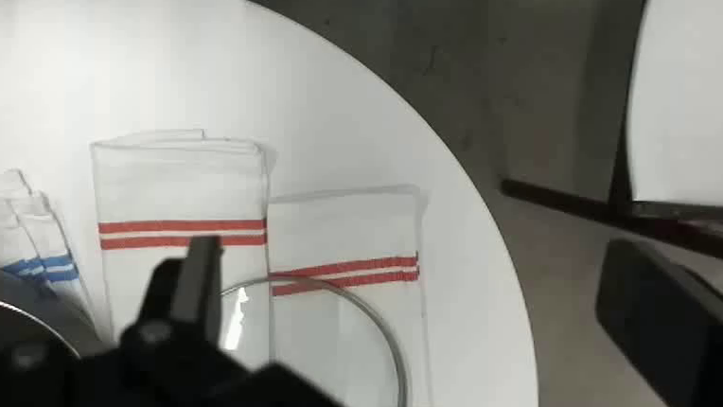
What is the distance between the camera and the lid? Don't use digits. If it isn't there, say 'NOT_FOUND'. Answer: Sixty-seven centimetres
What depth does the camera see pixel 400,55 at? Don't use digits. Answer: One hundred fifty-two centimetres
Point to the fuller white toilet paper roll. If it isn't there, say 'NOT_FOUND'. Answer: NOT_FOUND
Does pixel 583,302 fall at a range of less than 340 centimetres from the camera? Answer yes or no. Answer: Yes
